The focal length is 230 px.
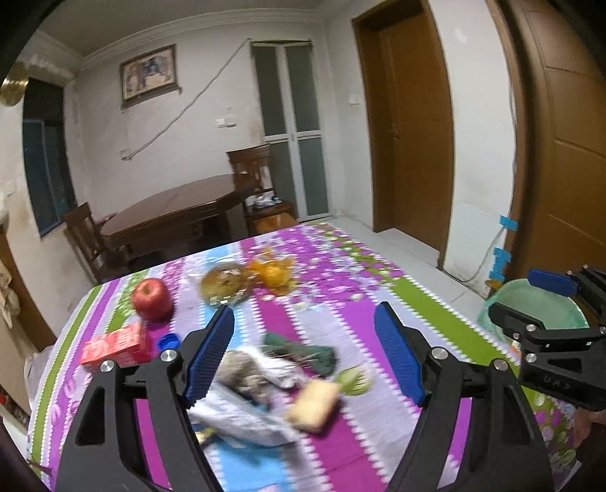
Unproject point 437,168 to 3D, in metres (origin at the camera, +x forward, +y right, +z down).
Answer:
(1.526, 1.035, -0.645)

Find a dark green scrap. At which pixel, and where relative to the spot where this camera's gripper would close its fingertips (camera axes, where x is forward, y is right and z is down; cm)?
(303, 350), offset (11.5, -0.2, 7.8)

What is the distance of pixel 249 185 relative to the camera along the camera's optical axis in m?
1.322

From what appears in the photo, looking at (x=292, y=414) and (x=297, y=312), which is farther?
(x=297, y=312)

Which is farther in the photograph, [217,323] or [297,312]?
[297,312]

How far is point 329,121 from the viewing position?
224.3 centimetres

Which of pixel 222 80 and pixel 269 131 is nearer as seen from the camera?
pixel 222 80

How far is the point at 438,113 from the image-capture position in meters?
1.295

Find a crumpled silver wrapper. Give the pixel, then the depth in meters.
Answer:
(242, 412), 0.152 meters

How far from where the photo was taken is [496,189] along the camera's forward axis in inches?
37.07

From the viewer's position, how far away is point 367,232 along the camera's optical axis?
7.536ft

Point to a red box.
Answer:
(113,346)

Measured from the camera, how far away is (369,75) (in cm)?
156.5

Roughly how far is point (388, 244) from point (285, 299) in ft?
5.990

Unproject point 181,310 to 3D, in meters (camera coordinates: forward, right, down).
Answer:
(0.363, -0.220, 0.108)

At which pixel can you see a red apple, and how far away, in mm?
(151, 294), 321 mm

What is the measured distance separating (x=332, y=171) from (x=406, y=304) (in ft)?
7.867

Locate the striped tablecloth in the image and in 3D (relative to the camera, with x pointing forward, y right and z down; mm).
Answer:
[326,302], at (348, 32, 80)

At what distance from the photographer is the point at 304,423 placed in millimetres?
162

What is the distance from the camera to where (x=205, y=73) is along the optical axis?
1582mm

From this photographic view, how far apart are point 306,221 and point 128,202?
78.62 inches

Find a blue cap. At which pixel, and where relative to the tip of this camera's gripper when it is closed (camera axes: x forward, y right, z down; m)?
[169, 341], offset (0.161, -0.209, 0.105)

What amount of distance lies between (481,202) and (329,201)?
1.830 metres
